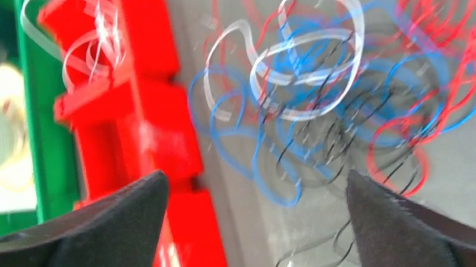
Suppose a camera move to centre the green tray at <50, 140> is too large. Which side of centre will the green tray at <50, 140> end up on, right or left?
Right

If the red divided bin at <127, 116> gets towed away from the middle of the image, which side goes first, right or left?
Left

To slide the red divided bin at <127, 116> away from the centre of the photo, which side of it should I push, right or left?
Right

